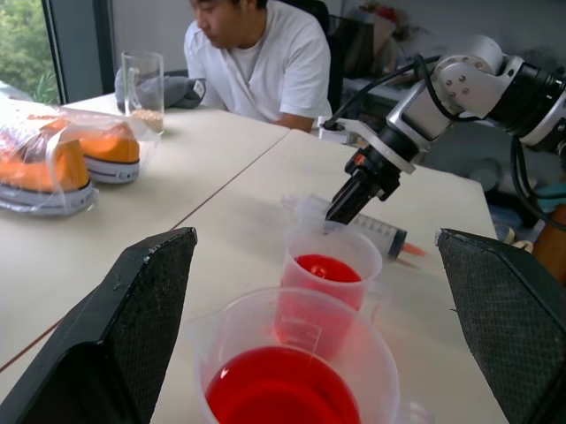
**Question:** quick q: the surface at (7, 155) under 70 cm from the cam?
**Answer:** yes

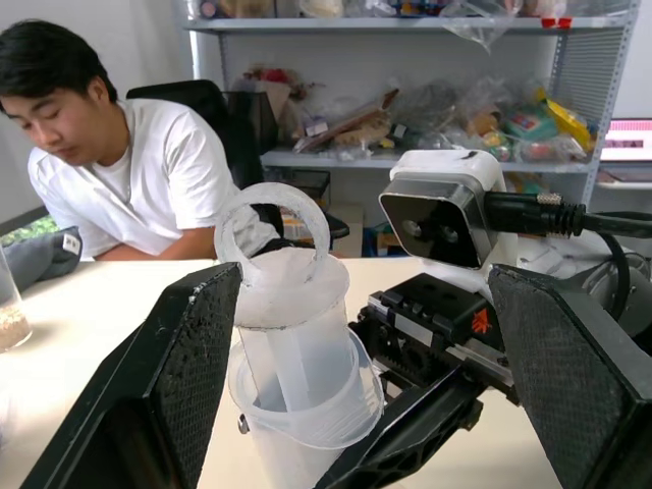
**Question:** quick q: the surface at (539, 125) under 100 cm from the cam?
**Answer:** no

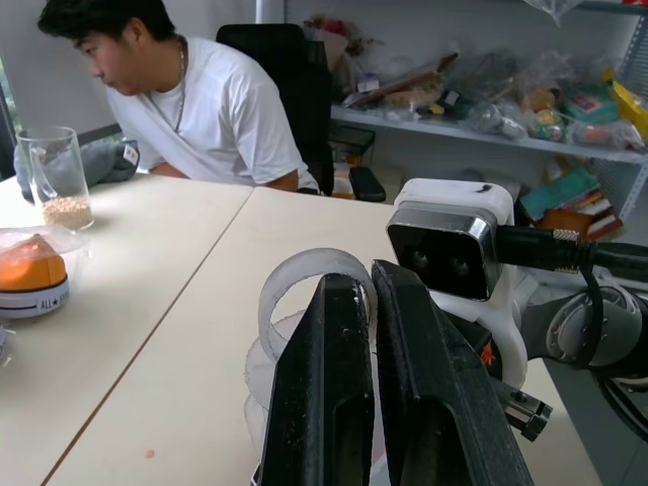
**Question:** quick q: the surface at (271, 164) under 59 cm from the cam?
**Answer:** no

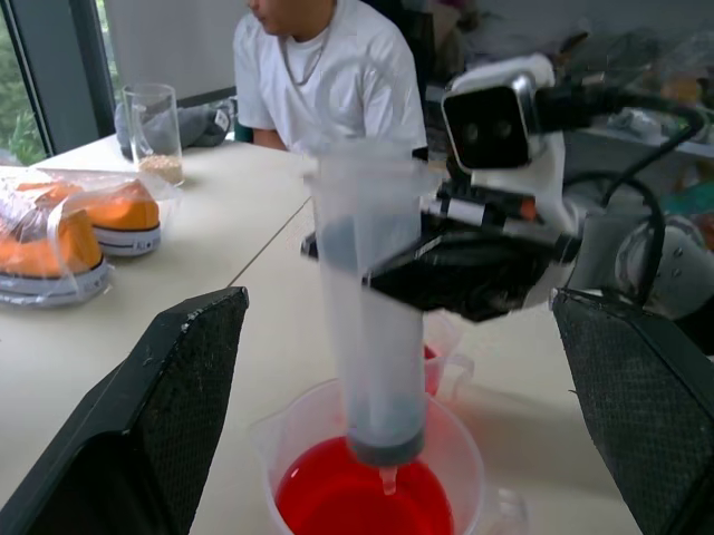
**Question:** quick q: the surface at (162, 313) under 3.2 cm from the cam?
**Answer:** no

